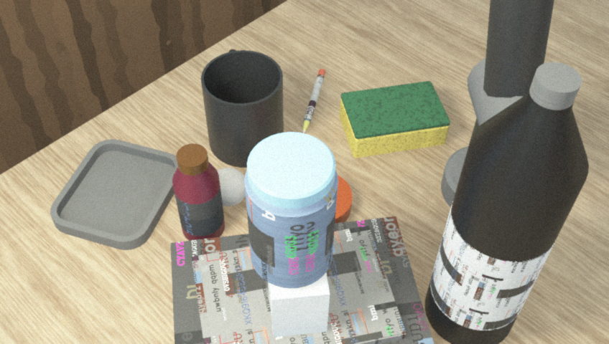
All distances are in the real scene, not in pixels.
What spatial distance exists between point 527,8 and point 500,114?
11.5cm

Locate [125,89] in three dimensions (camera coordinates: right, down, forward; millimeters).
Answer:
(-299, -138, 1176)

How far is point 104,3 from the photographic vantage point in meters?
1.045

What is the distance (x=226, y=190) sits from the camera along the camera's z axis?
0.754 metres

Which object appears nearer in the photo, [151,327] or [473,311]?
[473,311]

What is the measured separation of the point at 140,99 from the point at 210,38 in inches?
15.83

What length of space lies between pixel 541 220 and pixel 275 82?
0.383 meters

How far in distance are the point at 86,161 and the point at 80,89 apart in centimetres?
33.7

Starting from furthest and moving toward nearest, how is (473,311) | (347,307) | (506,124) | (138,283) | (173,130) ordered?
(173,130) > (138,283) > (347,307) > (473,311) > (506,124)

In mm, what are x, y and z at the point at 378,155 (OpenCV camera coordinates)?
(88, -20, 837)

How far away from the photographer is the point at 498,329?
64.9 centimetres

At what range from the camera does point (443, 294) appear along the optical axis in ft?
2.104

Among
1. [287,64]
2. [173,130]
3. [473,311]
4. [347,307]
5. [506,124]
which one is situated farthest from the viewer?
[287,64]

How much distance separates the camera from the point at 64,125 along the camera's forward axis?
1.120 m

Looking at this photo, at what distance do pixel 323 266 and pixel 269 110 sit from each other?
0.234 m

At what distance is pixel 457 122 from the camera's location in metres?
0.873

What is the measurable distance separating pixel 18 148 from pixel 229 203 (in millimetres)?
478

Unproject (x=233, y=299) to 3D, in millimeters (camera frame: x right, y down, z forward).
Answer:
(-67, 122, 673)

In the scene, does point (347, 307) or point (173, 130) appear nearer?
point (347, 307)

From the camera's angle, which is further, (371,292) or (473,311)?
(371,292)

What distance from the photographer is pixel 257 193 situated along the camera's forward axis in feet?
1.705

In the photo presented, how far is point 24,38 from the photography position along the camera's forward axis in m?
0.975

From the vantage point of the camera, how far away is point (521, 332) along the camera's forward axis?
689 mm
